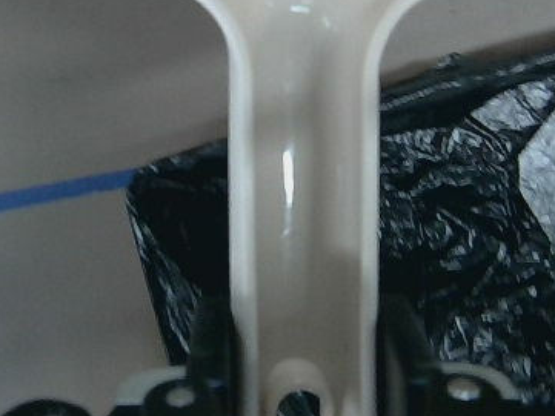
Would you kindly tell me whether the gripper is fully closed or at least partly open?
At least partly open
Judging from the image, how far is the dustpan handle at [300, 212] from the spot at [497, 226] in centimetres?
~22.0 centimeters
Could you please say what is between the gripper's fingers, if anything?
A glossy cream-coloured handle-like object
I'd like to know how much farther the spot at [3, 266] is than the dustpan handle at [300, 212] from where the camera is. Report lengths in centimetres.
~22.0 centimeters
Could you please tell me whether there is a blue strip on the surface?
Yes, there is.
